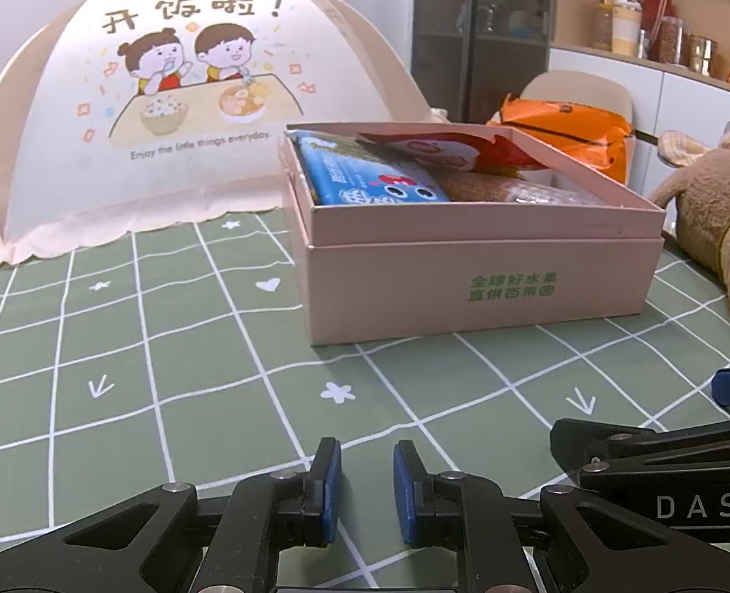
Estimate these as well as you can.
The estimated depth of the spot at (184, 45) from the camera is 15.0 inches.
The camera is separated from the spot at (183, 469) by 6.3 inches.
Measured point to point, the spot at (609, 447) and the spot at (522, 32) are 65.1 inches apart.
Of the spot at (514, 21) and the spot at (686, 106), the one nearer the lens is the spot at (686, 106).
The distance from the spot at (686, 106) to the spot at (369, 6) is 55.9 inches.
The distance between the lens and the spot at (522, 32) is 55.6 inches.
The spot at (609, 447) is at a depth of 5.1 inches.
